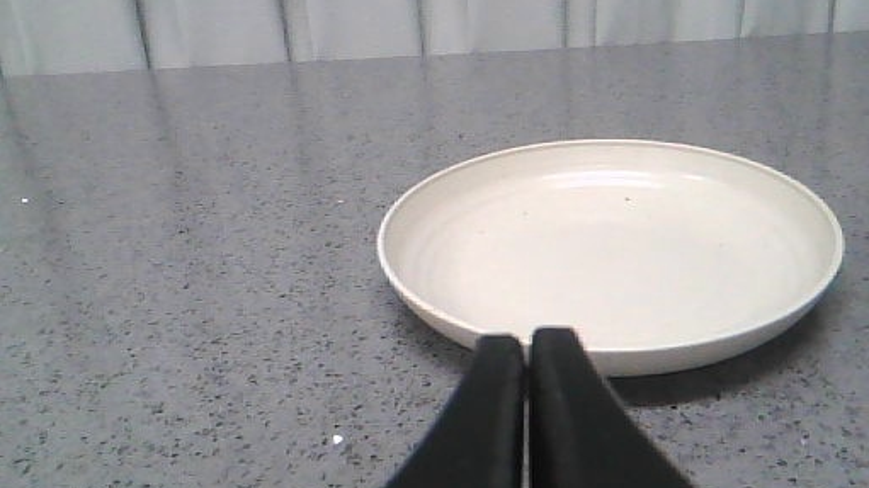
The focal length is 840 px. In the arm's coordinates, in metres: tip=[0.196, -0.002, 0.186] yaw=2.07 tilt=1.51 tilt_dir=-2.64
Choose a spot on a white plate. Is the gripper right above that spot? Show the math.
White plate: at (611, 247)
Where the gripper would land: below the picture
Offset right in the picture ≈ 0.041 m
Offset up in the picture ≈ 0.246 m
Picture right, in the arm's axes = (cos(yaw), sin(yaw)) = (cos(2.07), sin(2.07)) = (-0.479, 0.878)
Picture up, in the arm's axes = (-sin(yaw), cos(yaw)) = (-0.878, -0.479)
Move = offset right * picture right + offset up * picture up = 0.041 * (-0.479, 0.878) + 0.246 * (-0.878, -0.479) = (-0.236, -0.082) m
New position = tip + move = (0.196, -0.002) + (-0.236, -0.082) = (-0.040, -0.084) m
Length of the move = sqrt((-0.236)^2 + (-0.082)^2) = 0.250 m
Lined up (within 0.02 m)? 0.250 >= 0.02, so no
